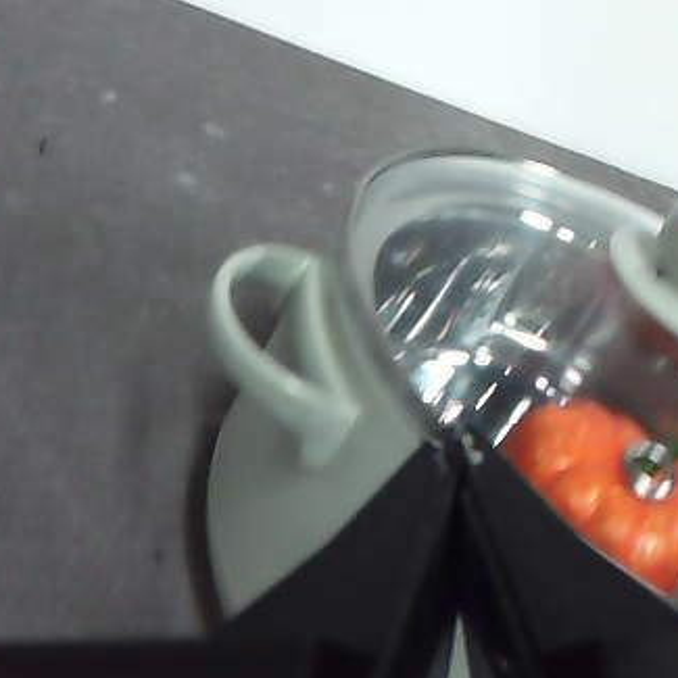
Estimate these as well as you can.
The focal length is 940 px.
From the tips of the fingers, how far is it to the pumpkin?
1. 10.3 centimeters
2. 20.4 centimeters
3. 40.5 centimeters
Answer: 2
